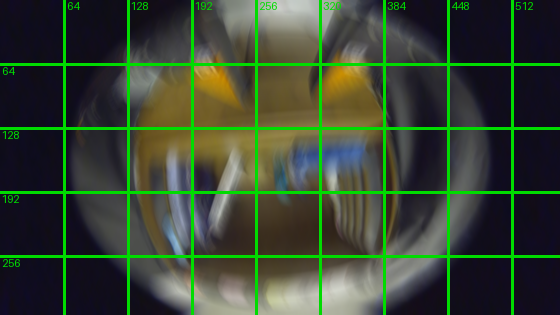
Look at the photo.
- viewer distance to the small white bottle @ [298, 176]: 489 mm.
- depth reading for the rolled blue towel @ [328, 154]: 281 mm.
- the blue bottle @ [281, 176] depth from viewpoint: 480 mm.
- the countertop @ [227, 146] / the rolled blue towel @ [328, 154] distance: 203 mm.
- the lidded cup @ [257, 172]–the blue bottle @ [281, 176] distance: 83 mm.
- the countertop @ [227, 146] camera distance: 265 mm.
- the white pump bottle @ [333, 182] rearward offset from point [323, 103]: 231 mm.
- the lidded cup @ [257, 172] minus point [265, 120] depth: 242 mm.
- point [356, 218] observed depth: 343 mm.
